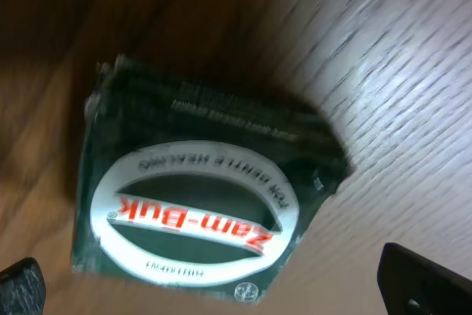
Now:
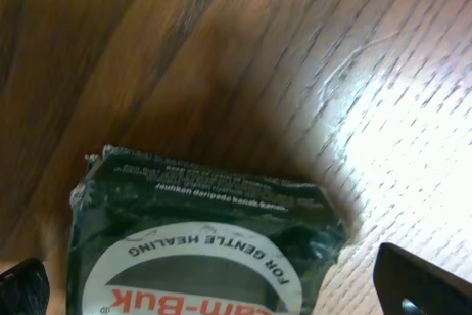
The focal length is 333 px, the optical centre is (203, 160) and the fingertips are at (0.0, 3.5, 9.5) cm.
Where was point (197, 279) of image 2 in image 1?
[202, 196]
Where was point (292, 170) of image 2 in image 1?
[306, 100]
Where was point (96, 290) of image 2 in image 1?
[105, 197]
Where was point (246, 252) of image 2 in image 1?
[253, 175]
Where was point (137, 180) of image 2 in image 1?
[153, 94]
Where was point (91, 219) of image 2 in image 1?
[105, 129]
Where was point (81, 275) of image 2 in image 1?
[91, 182]
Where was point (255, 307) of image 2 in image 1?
[253, 225]
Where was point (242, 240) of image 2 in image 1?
[251, 164]
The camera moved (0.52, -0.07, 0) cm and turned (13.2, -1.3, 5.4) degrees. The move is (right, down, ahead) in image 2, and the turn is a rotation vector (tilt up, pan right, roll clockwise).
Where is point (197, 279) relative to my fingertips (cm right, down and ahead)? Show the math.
Match in image 1: (202, 196)
Lens distortion: small
Corrected for the turn = (202, 196) rotated by (-13.2, 1.3, -5.4) degrees = (217, 277)
Disparity in x = 217 - 197 = 20 px
Pixels from centre = 217 - 203 = 14 px
Depth = (focal length * move right - pixels from centre * move ahead) / disparity = (333 * 0.52 - 14 * 0) / 20 = (173.16 - 0) / 20 = 173.16 / 20 = 8.7 cm
Right of the camera = (x - centre x) * depth / focal length = (197 - 203) * 8.7 / 333 = -0.2 cm
Down from the camera = (y - centre y) * depth / focal length = (279 - 160) * 8.7 / 333 = 3.1 cm
From the fingertips = (right, down, depth) - fingertips = (-0.2, 3.1, 8.7) - (0.0, 3.5, 9.5) = (-0.2, -0.4, -0.8) cm
If I closed now, would that point be between the fingertips? yes
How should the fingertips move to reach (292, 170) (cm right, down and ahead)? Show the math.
Match in image 1: (306, 100)
Lens distortion: small
Corrected for the turn = (306, 100) rotated by (-13.2, 1.3, -5.4) degrees = (310, 167)
Disparity in x = 310 - 292 = 18 px
Pixels from centre = 310 - 203 = 107 px
Depth = (focal length * move right - pixels from centre * move ahead) / disparity = (333 * 0.52 - 107 * 0) / 18 = (173.16 - 0) / 18 = 173.16 / 18 = 9.6 cm
Right of the camera = (x - centre x) * depth / focal length = (292 - 203) * 9.6 / 333 = 2.6 cm
Down from the camera = (y - centre y) * depth / focal length = (170 - 160) * 9.6 / 333 = 0.3 cm
From the fingertips = (right, down, depth) - fingertips = (2.6, 0.3, 9.6) - (0.0, 3.5, 9.5) = (2.6, -3.2, 0.1) cm
If I closed now, would that point be between the fingertips? no
